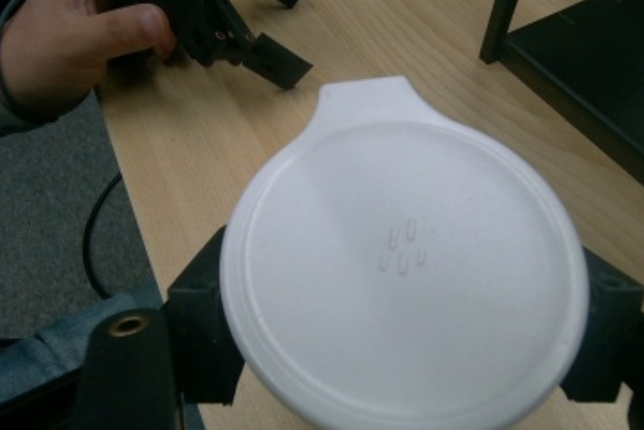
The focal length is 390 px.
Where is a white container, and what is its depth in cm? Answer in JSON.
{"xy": [405, 285], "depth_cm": 5.6}
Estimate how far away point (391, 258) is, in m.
0.06
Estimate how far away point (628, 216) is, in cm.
21.0
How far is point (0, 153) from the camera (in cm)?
103.0
